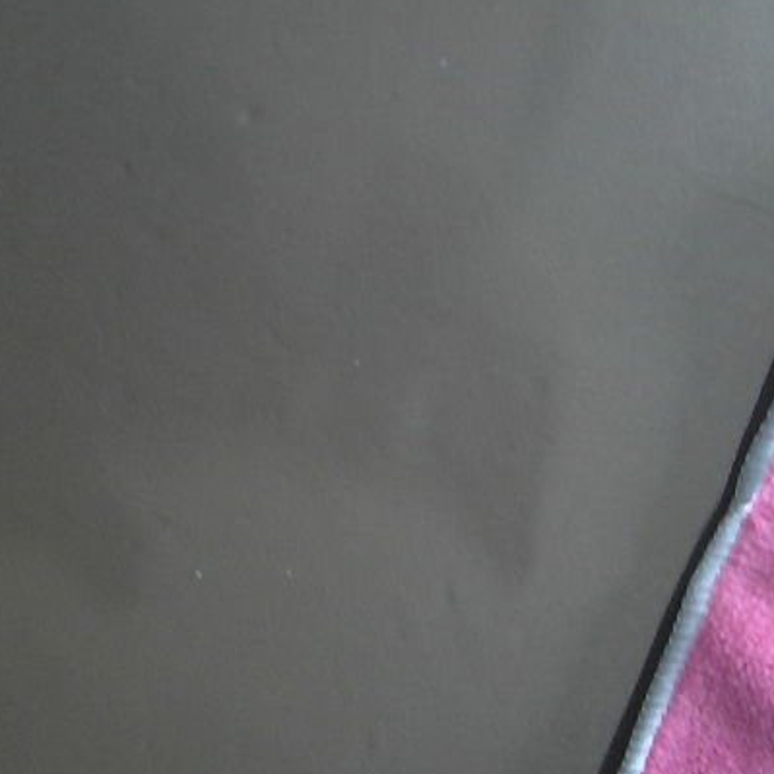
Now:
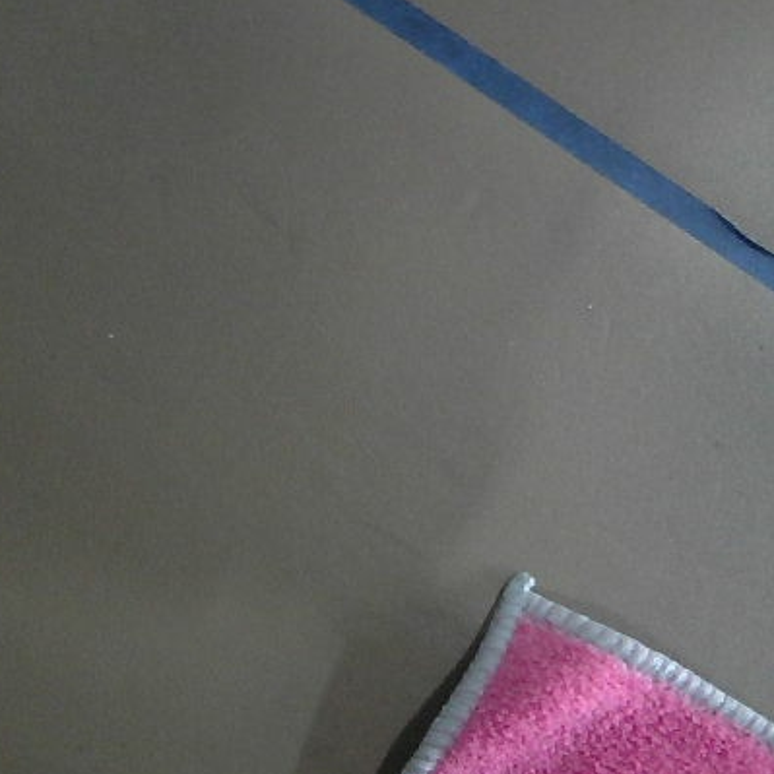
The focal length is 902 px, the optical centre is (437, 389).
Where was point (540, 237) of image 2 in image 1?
out of view
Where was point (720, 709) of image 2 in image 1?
out of view
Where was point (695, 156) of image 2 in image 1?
out of view
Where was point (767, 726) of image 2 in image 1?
out of view
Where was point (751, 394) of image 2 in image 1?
out of view
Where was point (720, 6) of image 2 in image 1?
out of view
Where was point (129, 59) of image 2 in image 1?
out of view
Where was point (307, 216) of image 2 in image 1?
out of view
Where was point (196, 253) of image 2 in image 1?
out of view
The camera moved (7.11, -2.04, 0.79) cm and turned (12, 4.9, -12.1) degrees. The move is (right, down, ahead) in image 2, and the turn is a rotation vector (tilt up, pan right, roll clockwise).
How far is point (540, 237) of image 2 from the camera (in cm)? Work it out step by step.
In image 1: out of view, so can't triangulate
Estimated depth ≈ 23.5 cm
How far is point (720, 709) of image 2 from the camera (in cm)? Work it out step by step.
In image 1: out of view, so can't triangulate
Estimated depth ≈ 22.6 cm
